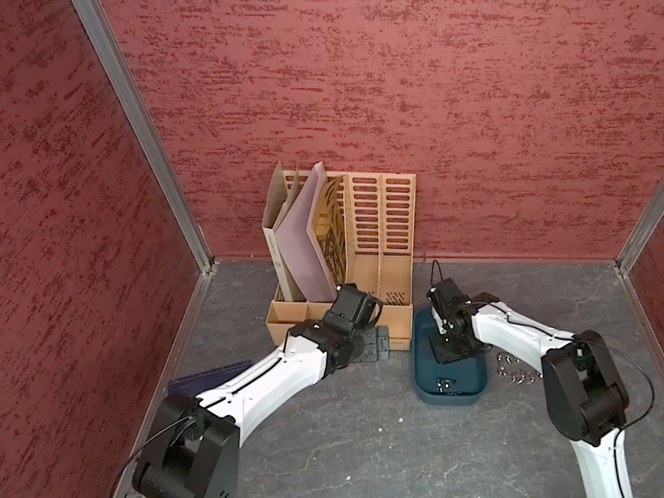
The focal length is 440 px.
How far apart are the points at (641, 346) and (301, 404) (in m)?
0.820
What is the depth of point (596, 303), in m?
1.145
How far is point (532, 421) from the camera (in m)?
0.943
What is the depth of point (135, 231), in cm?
94.1
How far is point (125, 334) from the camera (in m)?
0.911
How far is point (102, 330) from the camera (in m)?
0.840
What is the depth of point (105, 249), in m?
0.848
